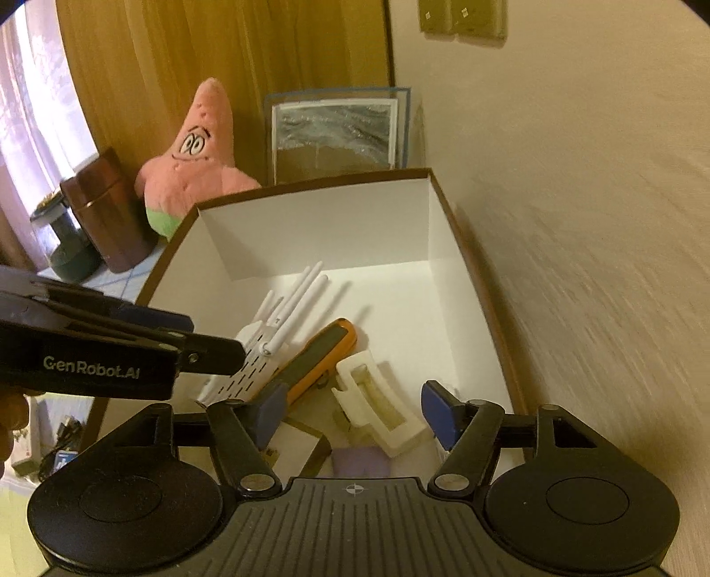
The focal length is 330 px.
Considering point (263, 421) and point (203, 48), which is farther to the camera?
point (203, 48)

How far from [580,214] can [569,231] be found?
0.02 m

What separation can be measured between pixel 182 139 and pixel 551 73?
0.46 meters

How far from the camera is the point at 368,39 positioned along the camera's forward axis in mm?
375

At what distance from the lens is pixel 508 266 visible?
259 millimetres

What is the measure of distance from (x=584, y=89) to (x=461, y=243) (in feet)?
0.46

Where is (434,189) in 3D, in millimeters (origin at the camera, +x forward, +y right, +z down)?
(289, 75, -109)

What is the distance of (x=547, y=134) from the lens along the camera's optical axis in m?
0.16

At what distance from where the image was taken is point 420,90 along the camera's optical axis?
0.35 m

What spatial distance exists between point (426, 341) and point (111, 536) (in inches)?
11.62

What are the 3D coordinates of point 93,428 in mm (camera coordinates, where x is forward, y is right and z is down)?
(151, -163, 76)

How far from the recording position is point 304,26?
1.138 ft

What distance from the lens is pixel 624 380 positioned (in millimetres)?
134

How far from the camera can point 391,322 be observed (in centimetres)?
32.8

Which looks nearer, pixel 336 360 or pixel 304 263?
pixel 336 360

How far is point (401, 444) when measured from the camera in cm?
22.0

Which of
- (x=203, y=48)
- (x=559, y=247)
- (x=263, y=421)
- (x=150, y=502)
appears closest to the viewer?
(x=150, y=502)

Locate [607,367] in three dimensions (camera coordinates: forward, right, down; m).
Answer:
(0.149, 0.146, 0.035)

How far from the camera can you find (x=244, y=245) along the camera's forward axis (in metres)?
0.36

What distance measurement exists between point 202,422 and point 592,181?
20.5cm

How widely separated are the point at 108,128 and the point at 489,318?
1.978ft

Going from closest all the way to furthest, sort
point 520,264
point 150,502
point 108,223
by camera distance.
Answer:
point 150,502, point 520,264, point 108,223
